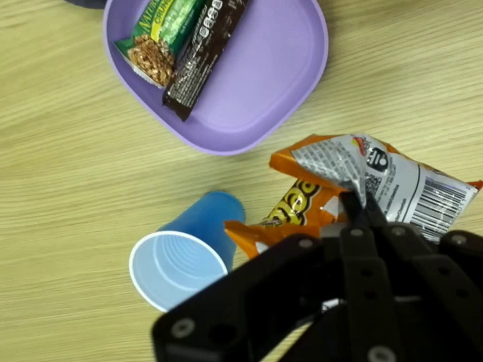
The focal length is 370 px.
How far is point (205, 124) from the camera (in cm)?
39.5
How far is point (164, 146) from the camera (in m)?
0.419
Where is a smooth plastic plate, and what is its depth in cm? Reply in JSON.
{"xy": [267, 72], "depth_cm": 36.4}
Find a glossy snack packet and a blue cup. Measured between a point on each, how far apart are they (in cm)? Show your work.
Glossy snack packet: pixel (343, 162), depth ≈ 17.3 cm
Blue cup: pixel (182, 255), depth ≈ 38.5 cm
Offset in the image plane ≈ 16.2 cm
Depth offset = 38.5 - 17.3 = 21.2 cm
Straight-line distance = sqrt(offset in the image plane^2 + depth offset^2) = sqrt(16.2^2 + 21.2^2) = 26.7 cm
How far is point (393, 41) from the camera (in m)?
0.337
